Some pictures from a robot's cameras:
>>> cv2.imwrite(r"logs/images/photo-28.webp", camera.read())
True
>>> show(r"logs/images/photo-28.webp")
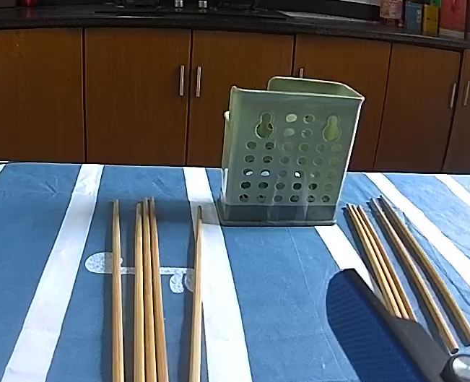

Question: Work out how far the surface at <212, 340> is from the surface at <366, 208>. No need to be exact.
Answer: The distance separating the surface at <212, 340> and the surface at <366, 208> is roughly 28 cm.

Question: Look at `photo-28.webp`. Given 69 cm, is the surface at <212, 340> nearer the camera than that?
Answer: yep

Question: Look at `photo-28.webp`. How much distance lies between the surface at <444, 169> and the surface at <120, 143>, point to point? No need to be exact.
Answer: distance from the surface at <444, 169> to the surface at <120, 143> is roughly 140 cm

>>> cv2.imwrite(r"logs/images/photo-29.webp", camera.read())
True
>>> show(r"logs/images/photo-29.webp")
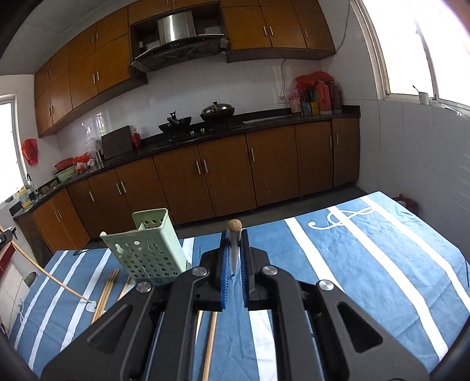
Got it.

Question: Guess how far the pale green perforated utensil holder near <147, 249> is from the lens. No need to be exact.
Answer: The estimated depth of the pale green perforated utensil holder near <147, 249> from the camera is 26 cm.

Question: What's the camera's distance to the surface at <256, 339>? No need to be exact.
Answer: In this image, the depth of the surface at <256, 339> is roughly 18 cm.

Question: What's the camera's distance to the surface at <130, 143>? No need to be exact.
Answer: In this image, the depth of the surface at <130, 143> is roughly 165 cm.

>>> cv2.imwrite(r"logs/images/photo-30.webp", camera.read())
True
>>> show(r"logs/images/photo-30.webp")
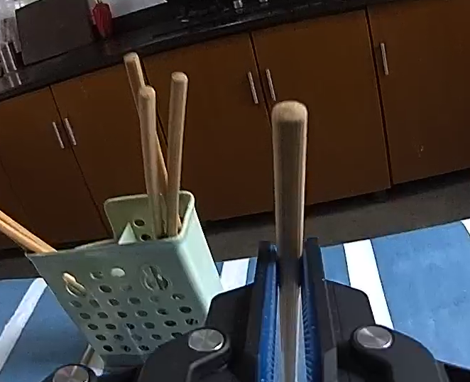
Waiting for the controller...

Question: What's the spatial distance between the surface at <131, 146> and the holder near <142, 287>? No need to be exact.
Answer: From the surface at <131, 146> to the holder near <142, 287> it is 127 cm.

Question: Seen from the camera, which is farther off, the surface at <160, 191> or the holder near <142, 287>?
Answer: Out of the surface at <160, 191> and the holder near <142, 287>, the one further from the camera is the holder near <142, 287>.

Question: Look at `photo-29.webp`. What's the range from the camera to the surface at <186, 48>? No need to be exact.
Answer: Looking through the camera, the surface at <186, 48> is about 115 cm away.

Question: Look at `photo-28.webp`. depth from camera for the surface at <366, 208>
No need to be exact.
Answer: The distance between the lens and the surface at <366, 208> is 51 cm.

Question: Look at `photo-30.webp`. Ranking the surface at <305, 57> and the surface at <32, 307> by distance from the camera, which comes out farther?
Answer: Comparing how far the surface at <305, 57> and the surface at <32, 307> are from the camera, the farther is the surface at <305, 57>.

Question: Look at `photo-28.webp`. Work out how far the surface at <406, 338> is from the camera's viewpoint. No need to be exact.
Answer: The estimated depth of the surface at <406, 338> from the camera is 9 cm.

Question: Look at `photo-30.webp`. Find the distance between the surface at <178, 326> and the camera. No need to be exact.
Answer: The surface at <178, 326> lies at roughly 32 cm from the camera.

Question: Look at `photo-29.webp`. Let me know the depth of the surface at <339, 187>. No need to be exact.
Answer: The surface at <339, 187> is at a depth of 168 cm.

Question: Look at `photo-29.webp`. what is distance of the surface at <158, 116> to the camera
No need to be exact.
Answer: The z-distance from the camera to the surface at <158, 116> is 166 cm.

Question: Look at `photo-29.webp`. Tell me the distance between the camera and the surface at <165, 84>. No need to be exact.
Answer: The surface at <165, 84> sits 154 cm from the camera.

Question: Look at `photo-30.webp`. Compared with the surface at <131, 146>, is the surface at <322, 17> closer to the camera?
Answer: yep

